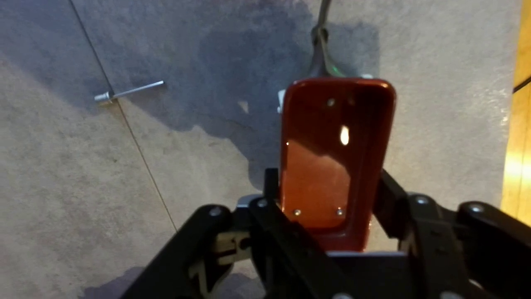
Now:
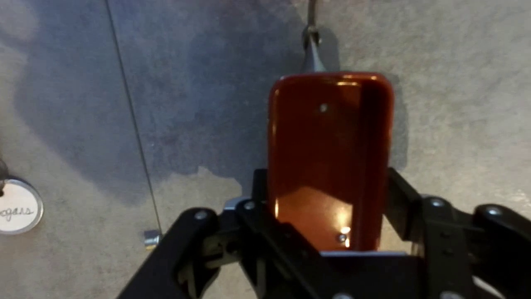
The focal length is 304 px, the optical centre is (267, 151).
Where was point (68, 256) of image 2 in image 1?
[27, 123]
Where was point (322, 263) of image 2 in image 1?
on the gripper
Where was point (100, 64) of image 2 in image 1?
out of view
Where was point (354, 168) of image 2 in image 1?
moved
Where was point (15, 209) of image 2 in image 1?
out of view
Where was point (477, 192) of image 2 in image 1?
[443, 10]
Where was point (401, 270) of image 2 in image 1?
on the gripper
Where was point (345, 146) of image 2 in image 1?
moved
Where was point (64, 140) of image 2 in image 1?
out of view
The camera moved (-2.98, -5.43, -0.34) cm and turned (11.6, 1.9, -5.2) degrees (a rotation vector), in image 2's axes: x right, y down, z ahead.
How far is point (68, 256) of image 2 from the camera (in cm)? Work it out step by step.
Same point in image 1: (27, 123)
Lens distortion: small
With the camera's turn undone = (27, 123) rotated by (-11.6, -1.9, 5.2) degrees = (12, 162)
Parallax in y = 162 - 256 = -94 px
Pixels from centre = 162 - 151 = 11 px
Depth = (focal length * move down - pixels from centre * move ahead) / parallax = (304 * (-5.43) - 11 * (-0.34)) / (-94) = (-1650.72 - (-3.74)) / (-94) = -1646.98 / (-94) = 17.5 cm
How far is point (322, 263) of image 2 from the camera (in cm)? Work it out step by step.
Same point in image 1: it moves with the camera, so can't triangulate
Estimated depth: about 8.2 cm
